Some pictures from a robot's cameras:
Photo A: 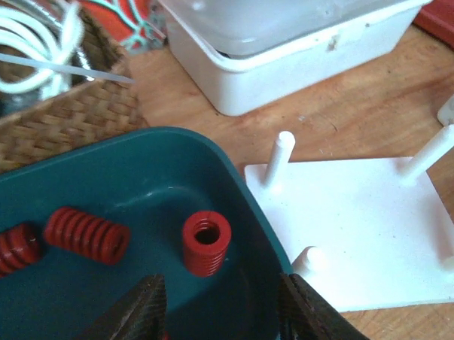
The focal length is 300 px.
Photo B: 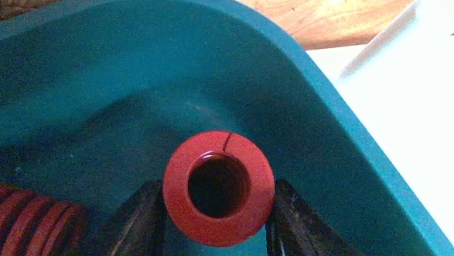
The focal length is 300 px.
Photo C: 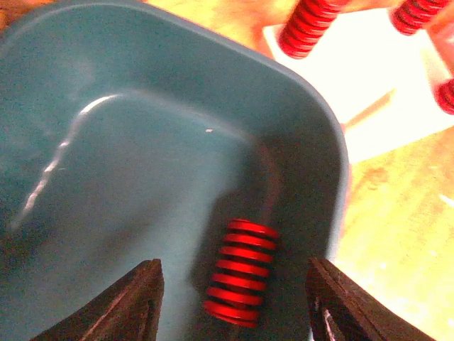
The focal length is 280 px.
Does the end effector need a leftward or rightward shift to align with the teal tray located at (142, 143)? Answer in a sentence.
The lateral correction needed for the teal tray located at (142, 143) is to the left.

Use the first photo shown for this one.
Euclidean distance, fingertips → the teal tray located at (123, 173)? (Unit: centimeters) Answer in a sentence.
Measured from the fingertips, the teal tray located at (123, 173) is 15 cm away.

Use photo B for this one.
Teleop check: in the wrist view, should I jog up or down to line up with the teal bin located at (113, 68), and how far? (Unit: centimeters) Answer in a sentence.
In the tool frame, the up-or-down offset from the tool line to the teal bin located at (113, 68) is 3 cm up.

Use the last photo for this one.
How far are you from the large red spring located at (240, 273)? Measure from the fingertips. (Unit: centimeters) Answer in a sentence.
The Euclidean distance from the gripper fingertips to the large red spring located at (240, 273) is 6 cm.

